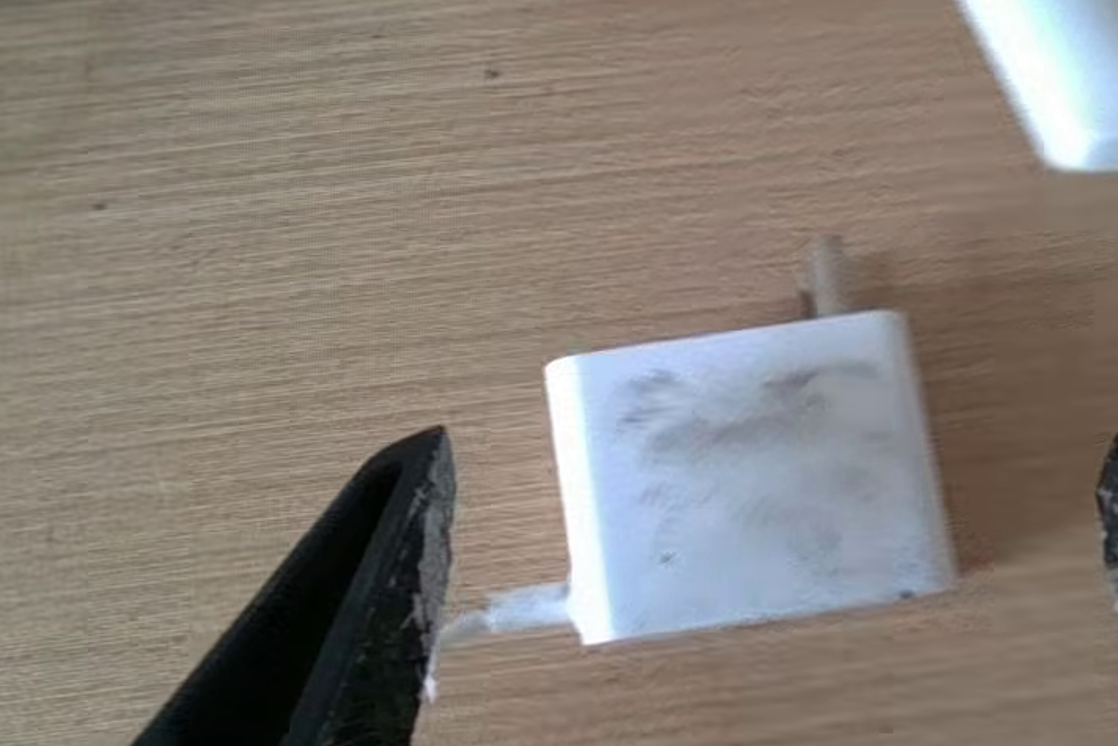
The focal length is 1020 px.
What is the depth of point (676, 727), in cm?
19.3
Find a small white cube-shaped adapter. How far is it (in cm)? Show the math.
Location: (750, 499)
Edge pixels: (563, 504), (930, 448)
Span in pixels = √((930 − 563)² + (504 − 448)²) = 371 px
Actual span ≈ 5.9 cm
Distance = focal length × actual span / span in pixels = 1020 × 5.9 / 371 = 16.2 cm
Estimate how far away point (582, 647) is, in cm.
19.5
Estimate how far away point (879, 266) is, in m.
0.213
